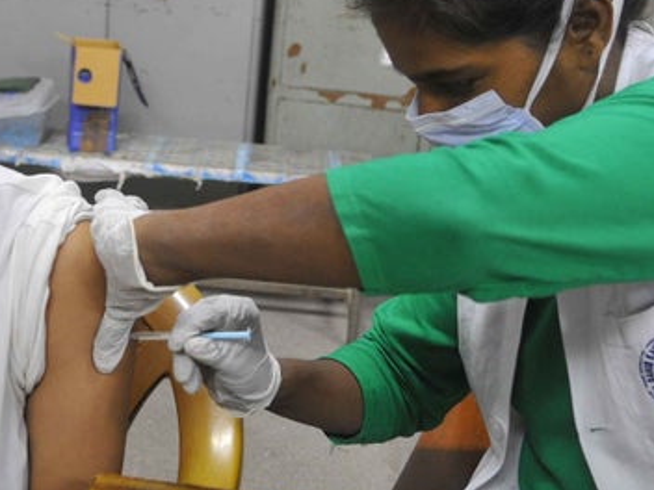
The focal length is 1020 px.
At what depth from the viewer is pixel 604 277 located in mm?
924

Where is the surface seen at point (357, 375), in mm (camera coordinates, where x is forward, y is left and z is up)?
(1380, -39, -173)

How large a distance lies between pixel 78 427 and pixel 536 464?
55 centimetres

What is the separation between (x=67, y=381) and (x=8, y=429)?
0.08 m

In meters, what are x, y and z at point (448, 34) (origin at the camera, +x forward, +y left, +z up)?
(1.07, -0.13, 0.22)

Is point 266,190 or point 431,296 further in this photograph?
point 431,296

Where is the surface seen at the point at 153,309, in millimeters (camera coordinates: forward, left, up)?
(1108, 190, -70)

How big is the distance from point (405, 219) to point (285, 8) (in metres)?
2.98

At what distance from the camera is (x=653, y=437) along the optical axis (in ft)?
3.59

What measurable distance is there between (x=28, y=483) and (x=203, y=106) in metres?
2.80

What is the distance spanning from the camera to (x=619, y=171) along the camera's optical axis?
898mm

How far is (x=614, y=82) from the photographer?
3.88ft

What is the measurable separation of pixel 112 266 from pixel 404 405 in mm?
568

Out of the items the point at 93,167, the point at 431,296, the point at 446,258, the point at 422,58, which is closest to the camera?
the point at 446,258

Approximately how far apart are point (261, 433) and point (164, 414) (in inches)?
10.8

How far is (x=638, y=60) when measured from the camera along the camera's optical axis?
1158 mm

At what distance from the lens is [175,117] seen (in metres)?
3.81

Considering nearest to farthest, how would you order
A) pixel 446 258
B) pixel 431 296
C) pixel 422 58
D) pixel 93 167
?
pixel 446 258, pixel 422 58, pixel 431 296, pixel 93 167

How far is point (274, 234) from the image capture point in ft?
2.91

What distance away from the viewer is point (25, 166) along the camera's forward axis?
3474 millimetres

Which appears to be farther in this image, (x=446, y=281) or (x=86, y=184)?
(x=86, y=184)

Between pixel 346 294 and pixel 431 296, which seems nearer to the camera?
pixel 431 296

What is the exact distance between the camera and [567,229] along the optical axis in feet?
2.94
